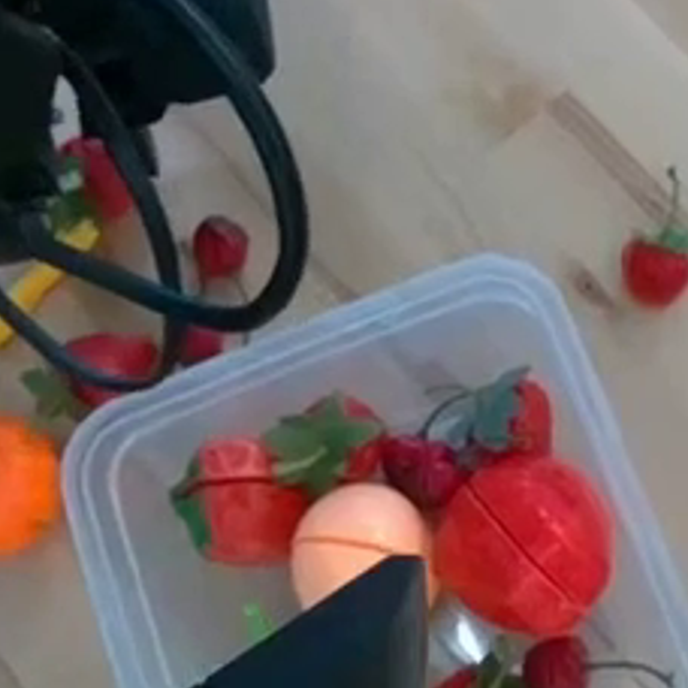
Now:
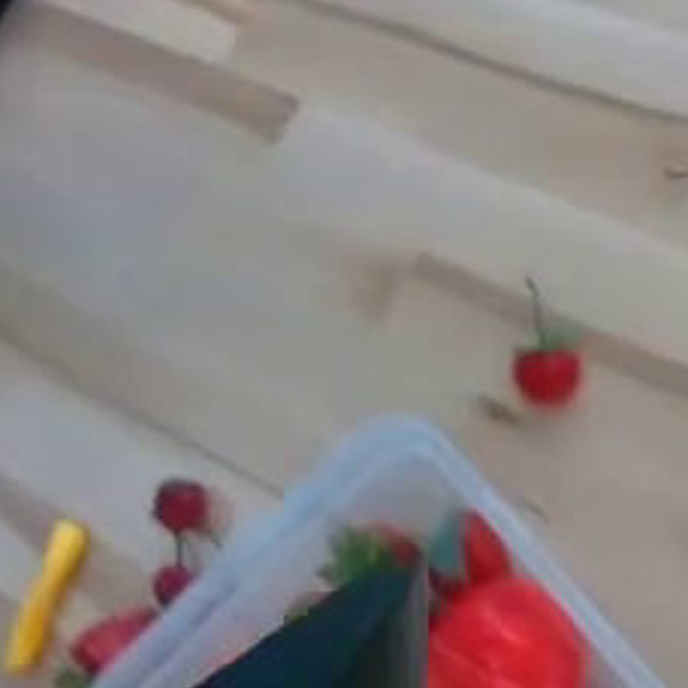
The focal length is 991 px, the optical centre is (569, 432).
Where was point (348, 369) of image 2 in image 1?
[448, 179]
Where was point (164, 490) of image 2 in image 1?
[205, 225]
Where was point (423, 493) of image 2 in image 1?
[489, 342]
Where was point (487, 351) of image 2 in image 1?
[602, 222]
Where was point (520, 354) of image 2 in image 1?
[636, 240]
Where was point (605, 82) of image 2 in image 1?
out of view
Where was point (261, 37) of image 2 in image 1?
out of view
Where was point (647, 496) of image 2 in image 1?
out of view
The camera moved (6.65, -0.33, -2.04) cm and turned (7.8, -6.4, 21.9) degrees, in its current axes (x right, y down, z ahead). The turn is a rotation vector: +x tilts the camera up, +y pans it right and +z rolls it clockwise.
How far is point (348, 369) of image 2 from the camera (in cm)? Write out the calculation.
Same point in image 1: (448, 179)
Lens distortion: small
Without the rotation = (448, 179) rotated by (-7.8, 6.4, -21.9) degrees = (501, 358)
Disparity in x = 501 - 348 = 153 px
Pixels from centre = 501 - 569 = -68 px
Depth = (focal length * move right - pixels from centre * move ahead) / disparity = (991 * 6.65 - (-68) * (-2.04)) / 153 = (6590.15 - 138.72) / 153 = 6451.43 / 153 = 42.2 cm
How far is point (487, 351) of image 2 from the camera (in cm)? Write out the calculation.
Same point in image 1: (602, 222)
Lens distortion: small
Without the rotation = (602, 222) rotated by (-7.8, 6.4, -21.9) degrees = (655, 338)
Disparity in x = 655 - 487 = 168 px
Pixels from centre = 655 - 569 = 86 px
Depth = (focal length * move right - pixels from centre * move ahead) / disparity = (991 * 6.65 - 86 * (-2.04)) / 168 = (6590.15 - (-175.44)) / 168 = 6765.59 / 168 = 40.3 cm
